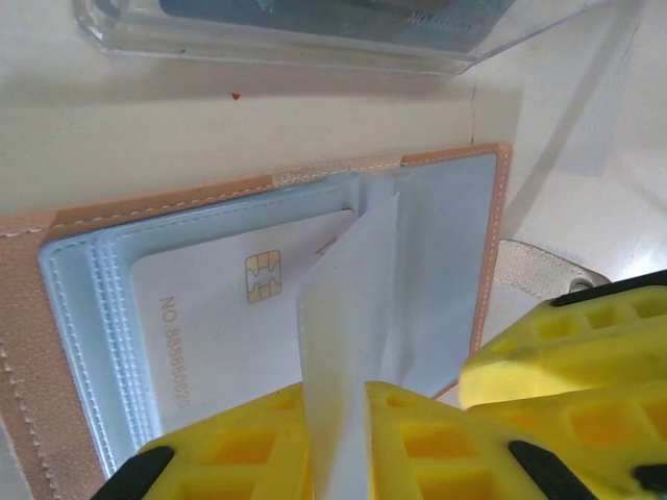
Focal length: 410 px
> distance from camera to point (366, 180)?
Approx. 0.112 m
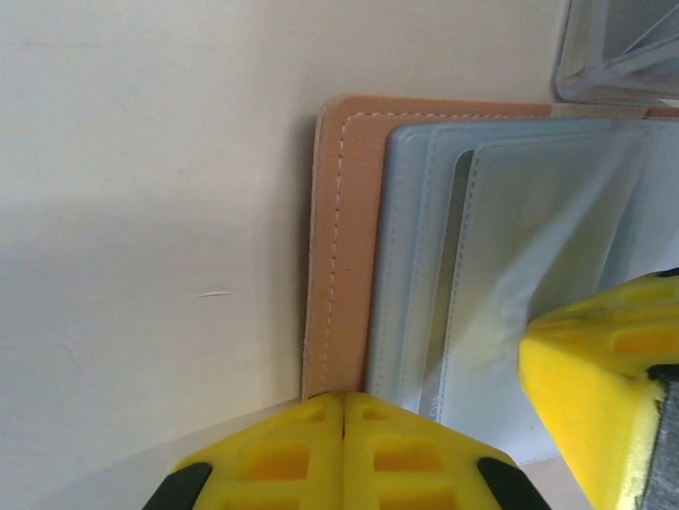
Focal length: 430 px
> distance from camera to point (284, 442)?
Approx. 0.070 m
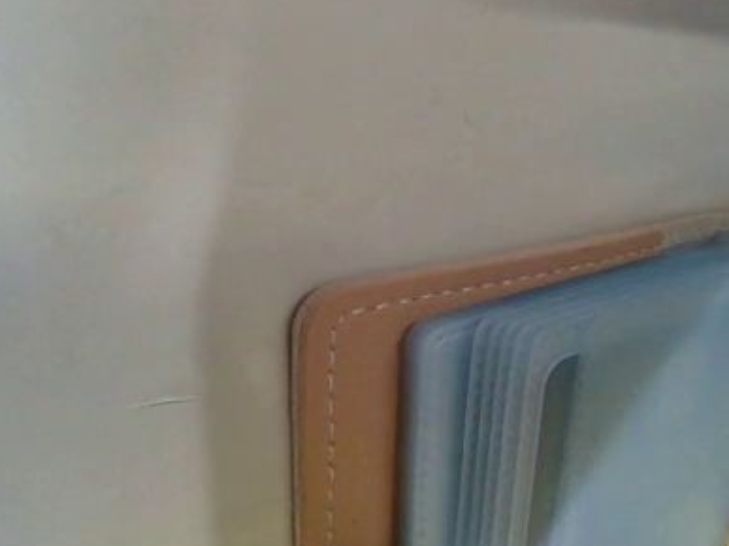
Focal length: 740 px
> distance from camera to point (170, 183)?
Approx. 0.067 m
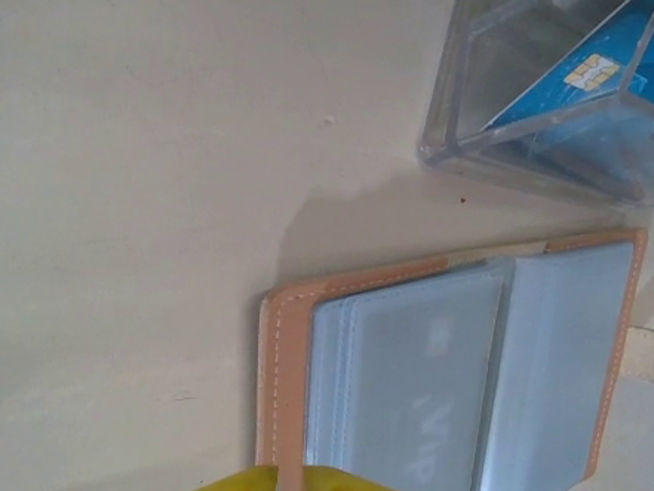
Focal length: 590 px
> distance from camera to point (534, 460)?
Approx. 0.197 m
